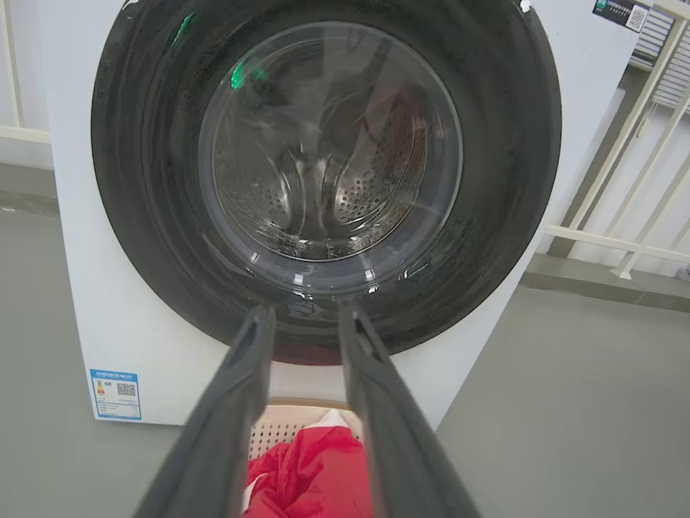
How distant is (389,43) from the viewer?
32.7 cm

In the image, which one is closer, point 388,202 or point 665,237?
point 388,202

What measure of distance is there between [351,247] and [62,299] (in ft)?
2.177

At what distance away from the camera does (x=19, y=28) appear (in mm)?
691

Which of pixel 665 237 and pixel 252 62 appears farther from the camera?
pixel 665 237

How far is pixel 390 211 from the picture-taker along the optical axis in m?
0.430

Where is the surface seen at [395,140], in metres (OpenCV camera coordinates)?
(0.056, -0.130, 0.389)

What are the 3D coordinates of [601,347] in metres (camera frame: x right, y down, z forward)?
(0.766, 0.265, 1.094)

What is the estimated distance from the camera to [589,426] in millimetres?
773

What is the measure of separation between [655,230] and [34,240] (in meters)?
1.930

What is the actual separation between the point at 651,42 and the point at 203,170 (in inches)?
50.34

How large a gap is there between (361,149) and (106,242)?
30.2 centimetres

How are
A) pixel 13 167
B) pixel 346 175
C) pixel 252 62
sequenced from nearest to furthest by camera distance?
pixel 252 62
pixel 346 175
pixel 13 167

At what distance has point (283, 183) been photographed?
0.401 metres

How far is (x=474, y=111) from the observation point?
0.348 m

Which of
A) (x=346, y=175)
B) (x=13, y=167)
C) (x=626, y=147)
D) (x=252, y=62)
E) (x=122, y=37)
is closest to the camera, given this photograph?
(x=122, y=37)

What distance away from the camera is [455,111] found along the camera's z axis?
0.355m

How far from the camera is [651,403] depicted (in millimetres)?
897

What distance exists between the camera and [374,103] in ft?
1.200

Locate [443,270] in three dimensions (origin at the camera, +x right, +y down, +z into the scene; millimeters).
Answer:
(114, 14, 421)

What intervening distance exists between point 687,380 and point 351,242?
1.204 metres

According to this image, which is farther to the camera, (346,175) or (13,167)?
(13,167)

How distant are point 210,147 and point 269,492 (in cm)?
40.6
